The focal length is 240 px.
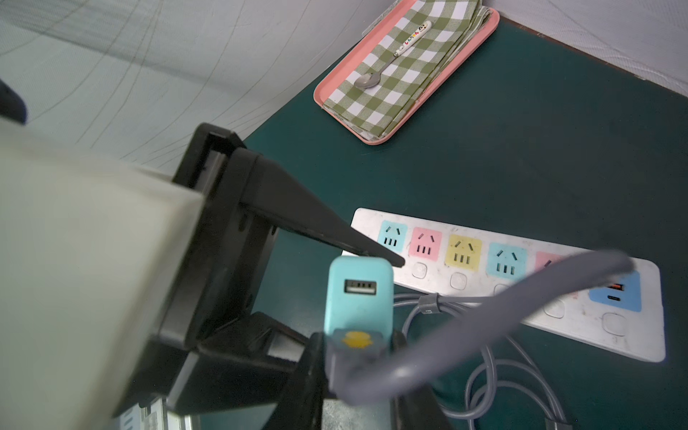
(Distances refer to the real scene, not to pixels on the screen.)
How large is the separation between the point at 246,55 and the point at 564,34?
56.1cm

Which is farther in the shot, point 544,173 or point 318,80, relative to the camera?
point 318,80

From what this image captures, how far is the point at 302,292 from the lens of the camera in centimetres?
35.8

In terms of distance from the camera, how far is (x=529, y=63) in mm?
359

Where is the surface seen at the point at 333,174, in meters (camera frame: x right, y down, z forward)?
(-0.017, -0.067, 0.421)

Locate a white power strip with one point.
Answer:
[642,335]

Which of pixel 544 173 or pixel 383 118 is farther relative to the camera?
pixel 383 118

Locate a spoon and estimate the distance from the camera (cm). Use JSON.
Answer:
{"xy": [395, 51], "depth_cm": 45.9}

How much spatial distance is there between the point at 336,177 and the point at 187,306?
345 mm

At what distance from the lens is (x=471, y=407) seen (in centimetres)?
23.9

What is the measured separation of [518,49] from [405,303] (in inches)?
16.30

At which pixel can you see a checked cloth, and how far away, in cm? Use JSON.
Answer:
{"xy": [406, 74], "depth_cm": 43.0}

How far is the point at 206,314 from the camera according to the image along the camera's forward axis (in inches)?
3.62

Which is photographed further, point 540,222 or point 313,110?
point 313,110

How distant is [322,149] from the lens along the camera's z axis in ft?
1.489

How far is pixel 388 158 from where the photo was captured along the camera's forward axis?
38.8cm

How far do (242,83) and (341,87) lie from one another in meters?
0.228

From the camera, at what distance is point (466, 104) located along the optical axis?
1.225 feet

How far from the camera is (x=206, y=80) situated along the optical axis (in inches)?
19.90

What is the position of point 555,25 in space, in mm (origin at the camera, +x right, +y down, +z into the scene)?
(333, -279, 361)
